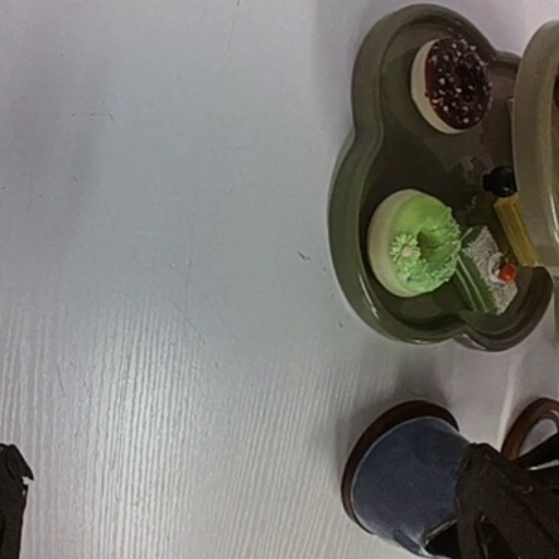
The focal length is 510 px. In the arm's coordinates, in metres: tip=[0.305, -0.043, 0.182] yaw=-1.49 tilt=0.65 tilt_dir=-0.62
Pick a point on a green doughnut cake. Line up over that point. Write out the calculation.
Green doughnut cake: at (412, 233)
Spot straight below the gripper: (91, 330)
Offset right in the image: about 0.184 m
Offset up in the image: about 0.051 m
Image right, in the arm's axes = (cos(yaw), sin(yaw)) = (cos(-1.49), sin(-1.49)) = (0.081, -0.997)
Image up, in the arm's axes = (-sin(yaw), cos(yaw)) = (0.997, 0.081)
Move = offset right * image right + offset up * image up = 0.184 * (0.081, -0.997) + 0.051 * (0.997, 0.081) = (0.066, -0.179) m
Target = tip + move = (0.305, -0.043) + (0.066, -0.179) = (0.371, -0.222) m
Distance to move = sqrt(0.066^2 + (-0.179)^2) = 0.191 m
Already lined up (within 0.02 m)? 0.191 >= 0.02, so no
